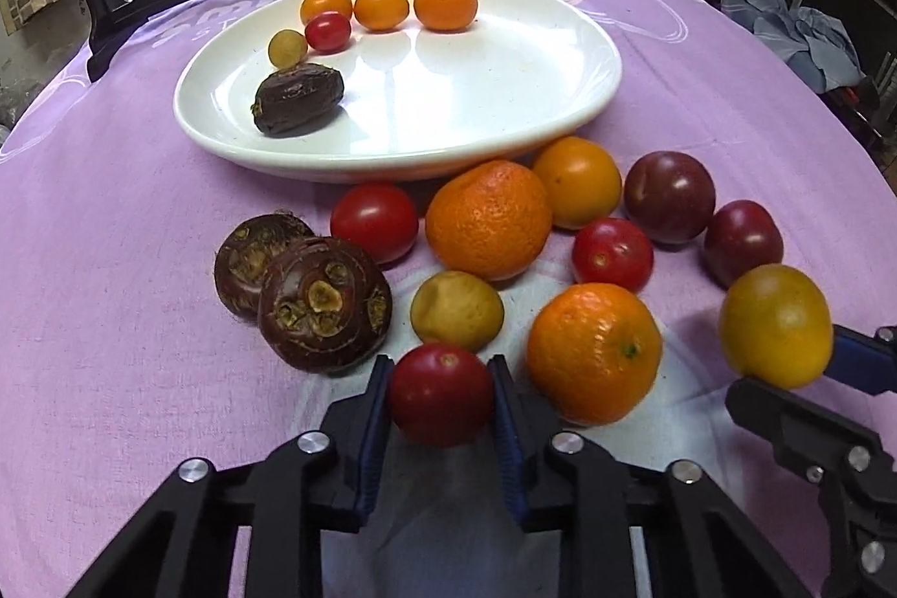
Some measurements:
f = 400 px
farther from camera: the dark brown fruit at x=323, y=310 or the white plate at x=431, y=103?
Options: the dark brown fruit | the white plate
the white plate
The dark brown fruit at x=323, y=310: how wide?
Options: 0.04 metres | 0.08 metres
0.04 metres
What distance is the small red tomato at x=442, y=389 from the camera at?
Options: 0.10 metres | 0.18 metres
0.10 metres
